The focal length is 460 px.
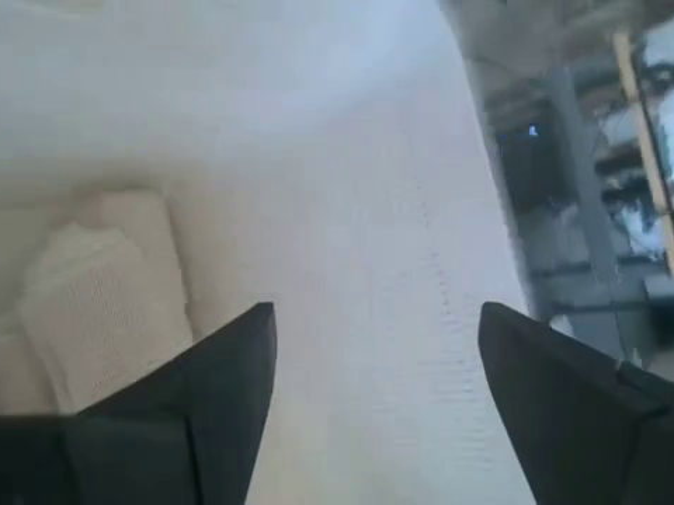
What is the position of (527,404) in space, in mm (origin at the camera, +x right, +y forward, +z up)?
(33, 80, -27)

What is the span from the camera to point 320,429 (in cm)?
22.6

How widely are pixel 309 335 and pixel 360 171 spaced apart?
8.5cm

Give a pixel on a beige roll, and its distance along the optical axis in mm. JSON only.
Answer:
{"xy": [89, 312], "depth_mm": 216}

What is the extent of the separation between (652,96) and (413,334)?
9.631 feet

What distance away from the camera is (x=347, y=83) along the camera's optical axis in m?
0.176

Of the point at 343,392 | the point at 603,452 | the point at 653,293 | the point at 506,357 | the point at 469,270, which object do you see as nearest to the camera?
the point at 603,452

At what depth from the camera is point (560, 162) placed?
242.8 cm

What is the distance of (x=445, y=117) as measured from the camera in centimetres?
15.6

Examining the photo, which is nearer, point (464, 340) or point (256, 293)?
point (464, 340)

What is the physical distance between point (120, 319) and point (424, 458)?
155 millimetres

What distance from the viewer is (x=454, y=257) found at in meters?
0.164

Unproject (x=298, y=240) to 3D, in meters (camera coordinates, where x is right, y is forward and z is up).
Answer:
(-0.018, 0.213, 0.006)

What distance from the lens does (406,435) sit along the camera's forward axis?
0.193 m

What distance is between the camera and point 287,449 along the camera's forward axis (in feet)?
0.802

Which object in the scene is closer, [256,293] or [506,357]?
[506,357]

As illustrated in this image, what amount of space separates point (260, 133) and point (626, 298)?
9.904 ft

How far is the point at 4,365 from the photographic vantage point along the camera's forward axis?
0.198 metres
